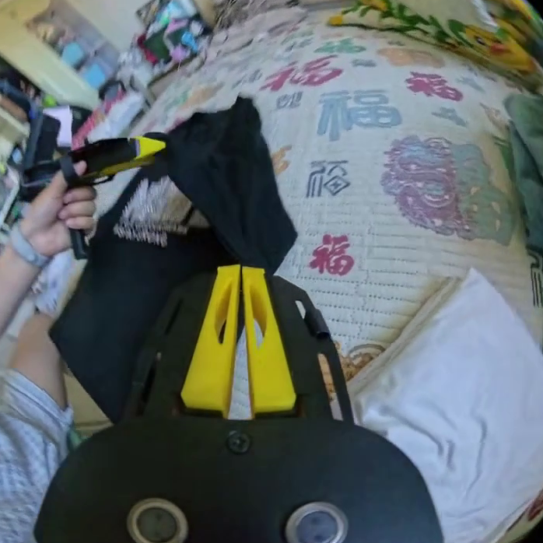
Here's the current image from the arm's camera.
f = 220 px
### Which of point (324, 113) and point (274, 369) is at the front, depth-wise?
point (274, 369)

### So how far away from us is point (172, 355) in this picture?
2.6 in

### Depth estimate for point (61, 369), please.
16.4 in

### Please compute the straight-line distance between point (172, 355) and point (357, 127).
15.4 in

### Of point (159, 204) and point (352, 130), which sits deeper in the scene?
point (159, 204)

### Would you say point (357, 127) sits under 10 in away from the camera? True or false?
false

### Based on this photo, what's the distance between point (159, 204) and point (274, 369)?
17.9 in

